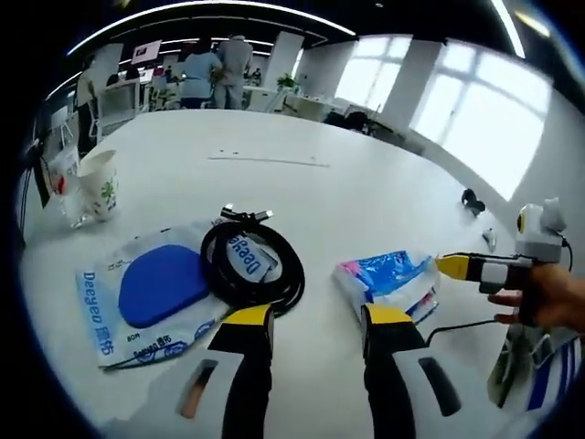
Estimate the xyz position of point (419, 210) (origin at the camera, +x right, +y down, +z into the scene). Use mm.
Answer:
(279, -40, 450)

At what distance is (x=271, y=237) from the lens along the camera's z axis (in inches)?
8.80

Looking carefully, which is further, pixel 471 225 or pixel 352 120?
pixel 352 120

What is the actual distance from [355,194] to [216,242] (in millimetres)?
301

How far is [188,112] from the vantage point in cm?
60.4

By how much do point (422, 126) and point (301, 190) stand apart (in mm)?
2677

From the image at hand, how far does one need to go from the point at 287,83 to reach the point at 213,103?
60.54 inches

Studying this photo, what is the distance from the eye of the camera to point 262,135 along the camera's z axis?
52.7cm

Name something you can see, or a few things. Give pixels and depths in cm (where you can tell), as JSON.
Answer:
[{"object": "clear glass", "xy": [69, 196]}, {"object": "coiled black cable", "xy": [251, 265]}, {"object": "white table", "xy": [365, 183], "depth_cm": 46.1}, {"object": "paper cup", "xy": [99, 183]}, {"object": "blue-and-pink plastic packet", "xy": [388, 278], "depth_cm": 22.5}, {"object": "striped bag", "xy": [536, 361]}]

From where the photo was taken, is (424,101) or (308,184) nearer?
(308,184)

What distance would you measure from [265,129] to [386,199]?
453mm

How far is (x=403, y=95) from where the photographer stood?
2.195m

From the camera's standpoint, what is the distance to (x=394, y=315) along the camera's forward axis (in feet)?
0.305

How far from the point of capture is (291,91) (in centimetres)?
267.4

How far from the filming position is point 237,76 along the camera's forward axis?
1714mm

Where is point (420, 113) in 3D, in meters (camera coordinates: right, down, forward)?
(1.535, -1.576, 2.079)

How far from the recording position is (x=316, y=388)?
4.76 inches

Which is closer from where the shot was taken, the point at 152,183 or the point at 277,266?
the point at 277,266
